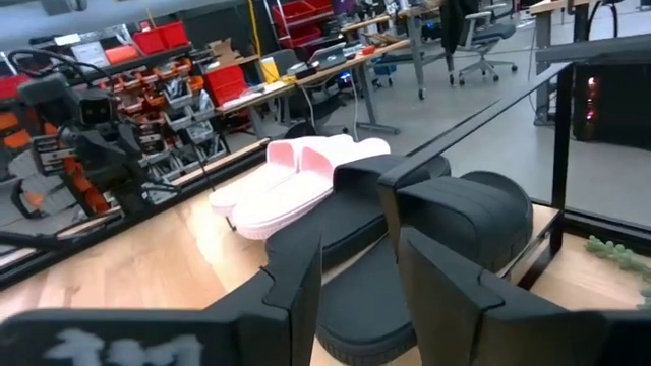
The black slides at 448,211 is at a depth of 0.26 m.
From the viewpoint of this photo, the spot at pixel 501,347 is 0.05 m away.
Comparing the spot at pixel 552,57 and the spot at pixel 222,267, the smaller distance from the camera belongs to the spot at pixel 222,267.
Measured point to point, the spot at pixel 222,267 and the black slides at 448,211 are 0.32 m apart.
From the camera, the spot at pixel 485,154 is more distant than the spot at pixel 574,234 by 1.96 m.
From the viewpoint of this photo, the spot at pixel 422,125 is 3.12 m away.
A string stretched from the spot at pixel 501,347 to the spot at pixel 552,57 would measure 2.75 m.
